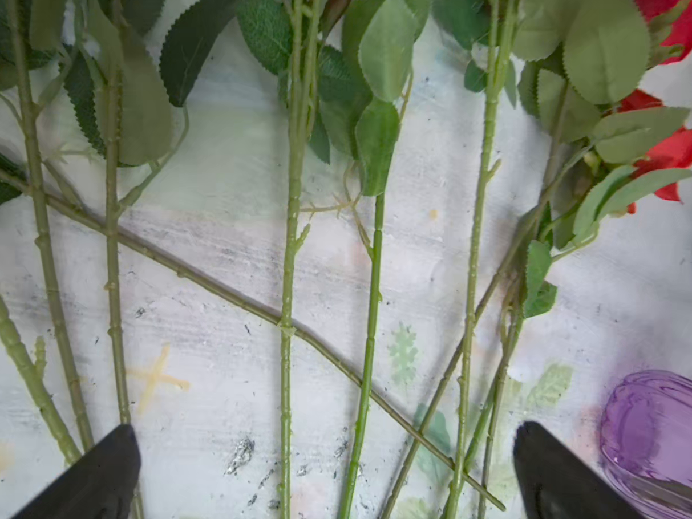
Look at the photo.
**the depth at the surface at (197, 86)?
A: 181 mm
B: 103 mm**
A

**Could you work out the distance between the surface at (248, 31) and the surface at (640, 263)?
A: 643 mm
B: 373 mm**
B

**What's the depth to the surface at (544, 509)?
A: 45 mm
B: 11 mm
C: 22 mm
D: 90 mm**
D

